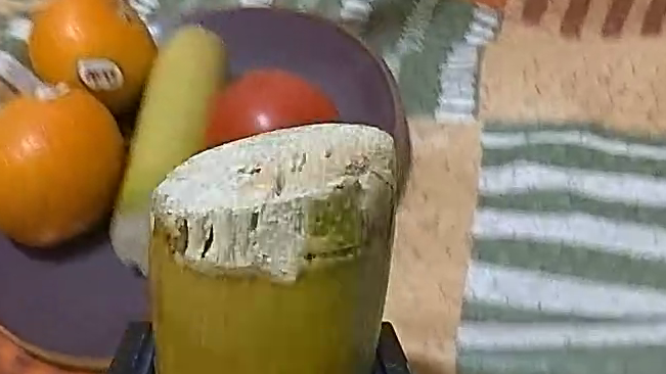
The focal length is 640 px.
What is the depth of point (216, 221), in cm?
8.6
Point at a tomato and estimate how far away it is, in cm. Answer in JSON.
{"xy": [262, 99], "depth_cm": 21.6}
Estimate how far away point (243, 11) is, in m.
0.306
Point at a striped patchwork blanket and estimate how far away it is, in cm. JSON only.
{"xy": [660, 266], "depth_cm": 18.2}
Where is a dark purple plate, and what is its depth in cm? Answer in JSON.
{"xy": [63, 302], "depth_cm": 23.2}
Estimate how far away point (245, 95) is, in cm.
21.9
